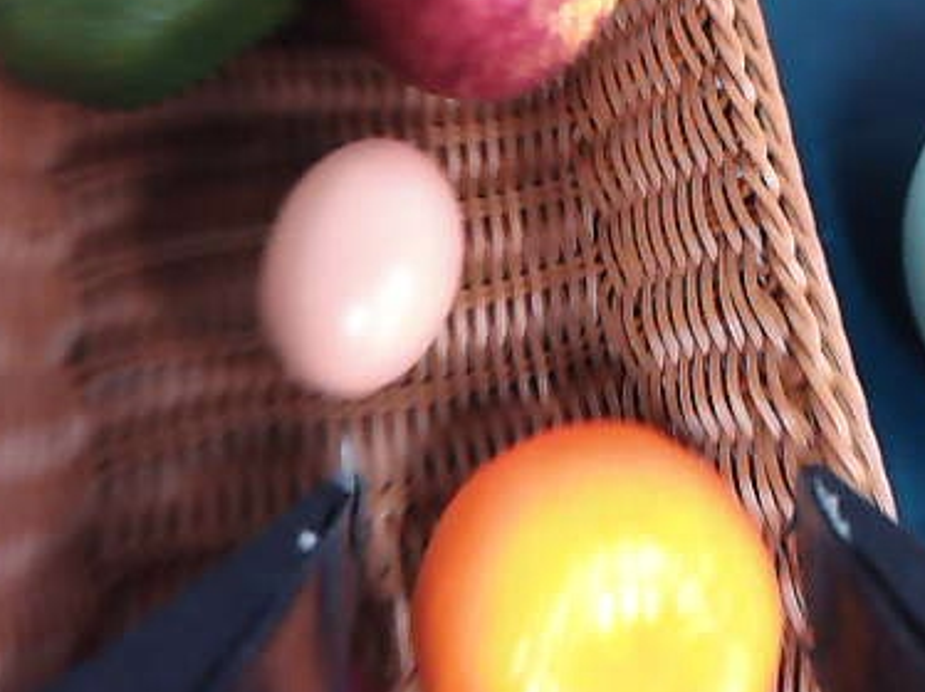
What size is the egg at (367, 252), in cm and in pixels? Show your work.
Real span ≈ 5.9 cm
Endpoints: (321, 391), (404, 142)
Span in the image = √((404 - 321)² + (391 - 142)²) = 262 px
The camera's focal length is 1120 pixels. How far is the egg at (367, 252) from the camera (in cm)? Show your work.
Distance from the camera = focal length · real span / span in the image = 1120 · 5.9 / 262 = 25.2 cm
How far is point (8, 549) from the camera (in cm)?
22.0
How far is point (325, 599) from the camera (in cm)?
10.8
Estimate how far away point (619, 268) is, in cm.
29.6
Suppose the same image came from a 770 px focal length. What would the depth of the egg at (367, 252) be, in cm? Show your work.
Distance from the camera = focal length · real span / span in the image = 770 · 5.9 / 262 = 17.3 cm
